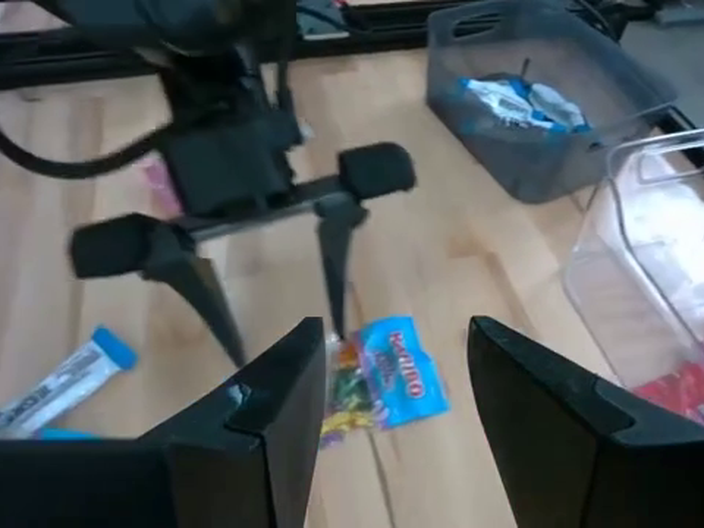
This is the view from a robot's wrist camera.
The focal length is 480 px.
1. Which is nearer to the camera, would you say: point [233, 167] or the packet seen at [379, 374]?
Point [233, 167].
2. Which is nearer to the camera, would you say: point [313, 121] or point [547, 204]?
Point [547, 204].
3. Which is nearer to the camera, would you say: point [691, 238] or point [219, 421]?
Point [219, 421].
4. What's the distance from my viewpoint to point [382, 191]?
0.256 metres.
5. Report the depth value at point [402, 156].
0.259 metres.
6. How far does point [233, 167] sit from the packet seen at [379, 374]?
0.155 metres.
